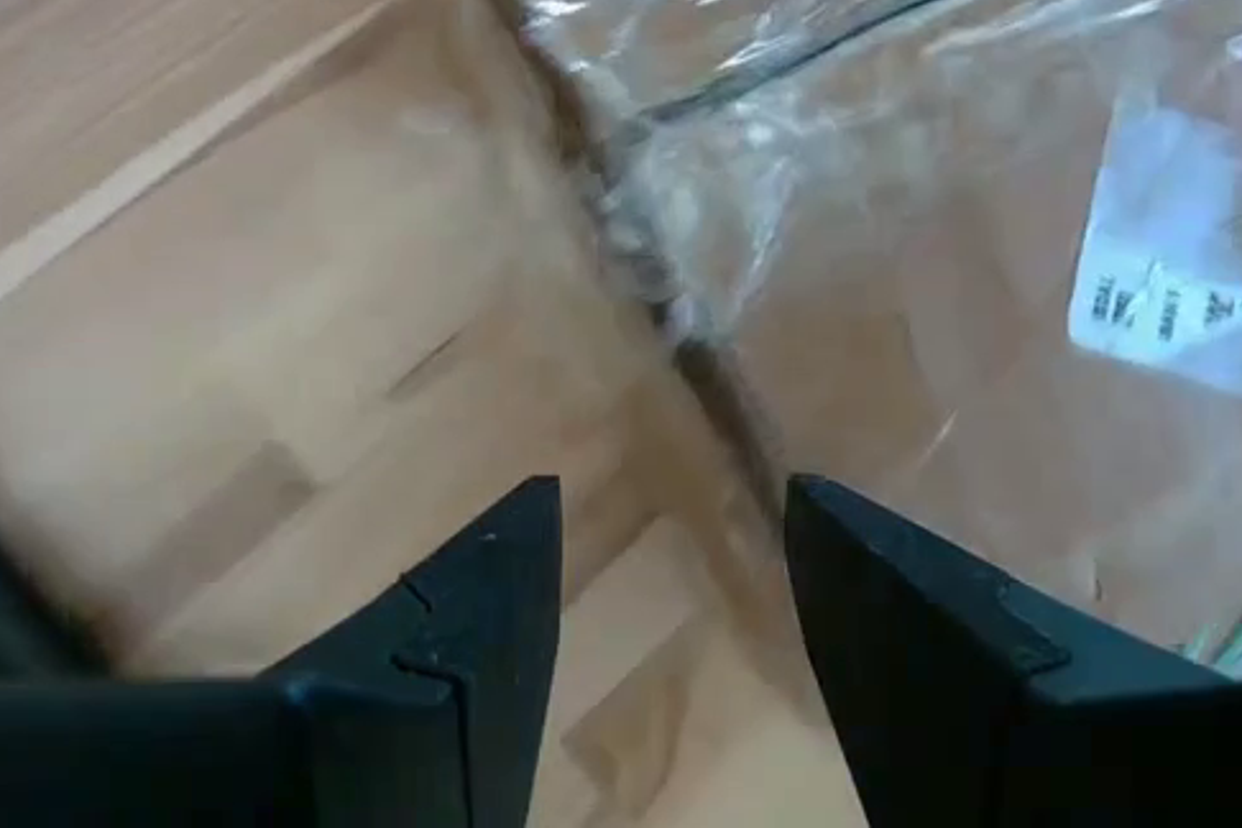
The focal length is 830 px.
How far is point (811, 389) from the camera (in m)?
0.231
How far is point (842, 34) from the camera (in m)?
0.238
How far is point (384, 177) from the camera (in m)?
0.220
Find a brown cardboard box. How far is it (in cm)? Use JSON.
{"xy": [870, 200], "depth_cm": 23.6}
